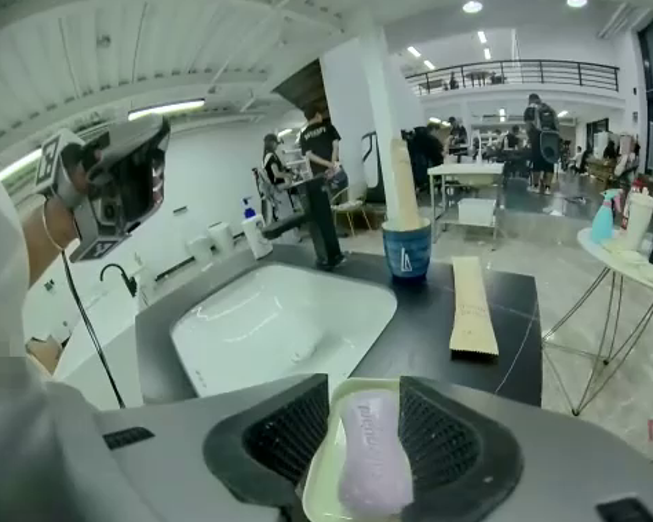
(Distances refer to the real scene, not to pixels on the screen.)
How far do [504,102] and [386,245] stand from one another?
8.21m

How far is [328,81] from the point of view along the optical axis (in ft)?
8.31

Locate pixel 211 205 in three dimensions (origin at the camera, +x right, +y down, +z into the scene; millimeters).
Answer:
(-2469, -1177, 4263)

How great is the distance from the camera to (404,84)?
11.837ft

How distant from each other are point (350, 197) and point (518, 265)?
7.826 ft

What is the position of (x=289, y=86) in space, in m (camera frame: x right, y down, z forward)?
(-0.762, -3.139, 3.216)

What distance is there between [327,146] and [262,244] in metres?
2.21

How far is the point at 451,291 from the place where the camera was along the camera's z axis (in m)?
0.27

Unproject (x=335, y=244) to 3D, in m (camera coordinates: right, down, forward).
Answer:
(0.019, -0.036, 0.455)

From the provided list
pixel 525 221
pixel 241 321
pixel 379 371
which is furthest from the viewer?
pixel 525 221

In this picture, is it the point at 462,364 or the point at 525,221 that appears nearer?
the point at 462,364

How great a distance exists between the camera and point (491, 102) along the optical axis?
175.01 inches

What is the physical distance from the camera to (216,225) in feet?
13.75

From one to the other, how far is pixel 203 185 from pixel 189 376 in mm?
4810

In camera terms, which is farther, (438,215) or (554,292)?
(438,215)

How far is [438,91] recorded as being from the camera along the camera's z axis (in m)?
5.16

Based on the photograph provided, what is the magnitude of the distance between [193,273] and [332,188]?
9.256 feet

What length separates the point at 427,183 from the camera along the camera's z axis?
2911 millimetres

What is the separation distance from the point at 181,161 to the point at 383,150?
392.0cm

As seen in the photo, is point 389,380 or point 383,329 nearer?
point 389,380

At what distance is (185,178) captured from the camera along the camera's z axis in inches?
150.07

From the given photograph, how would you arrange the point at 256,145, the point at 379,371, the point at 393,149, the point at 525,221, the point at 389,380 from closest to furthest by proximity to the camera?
the point at 389,380 → the point at 379,371 → the point at 393,149 → the point at 525,221 → the point at 256,145

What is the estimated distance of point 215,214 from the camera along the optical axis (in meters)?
4.34
